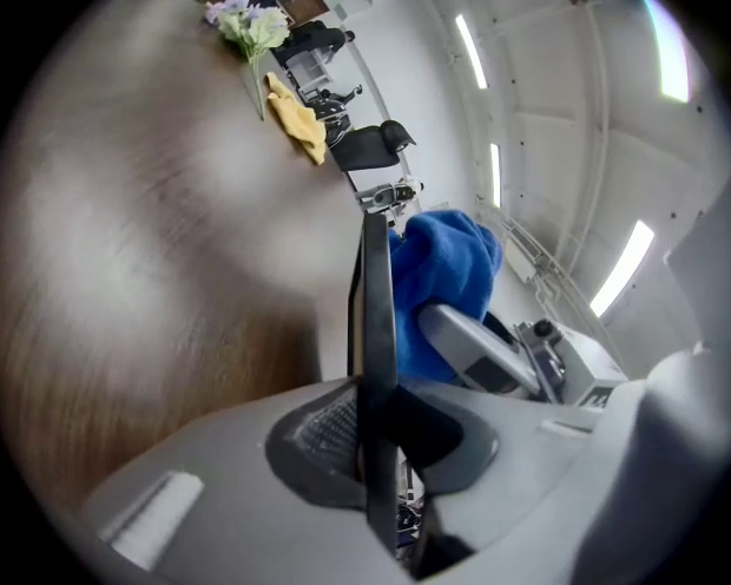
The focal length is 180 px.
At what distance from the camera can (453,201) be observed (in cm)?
416.9

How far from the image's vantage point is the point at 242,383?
0.363 feet

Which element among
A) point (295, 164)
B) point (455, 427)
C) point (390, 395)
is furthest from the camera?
point (295, 164)

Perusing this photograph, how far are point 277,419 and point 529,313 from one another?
13.263 feet

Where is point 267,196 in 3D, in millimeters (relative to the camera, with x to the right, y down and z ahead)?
(-122, -119, 188)

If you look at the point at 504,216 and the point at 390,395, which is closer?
the point at 390,395

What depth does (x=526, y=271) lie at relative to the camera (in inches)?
106.76

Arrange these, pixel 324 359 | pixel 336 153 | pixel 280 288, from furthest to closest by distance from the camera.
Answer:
pixel 336 153, pixel 324 359, pixel 280 288

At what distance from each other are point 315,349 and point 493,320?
0.19m

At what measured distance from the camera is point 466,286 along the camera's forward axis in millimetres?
98

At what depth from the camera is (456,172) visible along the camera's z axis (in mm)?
3594

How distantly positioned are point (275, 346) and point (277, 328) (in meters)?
0.02

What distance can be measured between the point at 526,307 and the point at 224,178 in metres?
4.14

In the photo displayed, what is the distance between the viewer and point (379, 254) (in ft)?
0.36

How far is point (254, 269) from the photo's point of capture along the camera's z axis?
15.2cm

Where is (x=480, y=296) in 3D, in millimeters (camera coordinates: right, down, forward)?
(71, 3, 98)

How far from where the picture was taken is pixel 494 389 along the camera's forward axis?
0.09 m

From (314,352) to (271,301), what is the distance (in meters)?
0.08

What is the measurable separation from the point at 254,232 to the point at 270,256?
30 mm

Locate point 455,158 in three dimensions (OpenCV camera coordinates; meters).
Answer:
(2.138, -3.205, 3.338)

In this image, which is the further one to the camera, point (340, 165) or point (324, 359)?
point (340, 165)

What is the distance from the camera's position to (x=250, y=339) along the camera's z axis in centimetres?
13.1

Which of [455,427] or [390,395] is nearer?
[455,427]
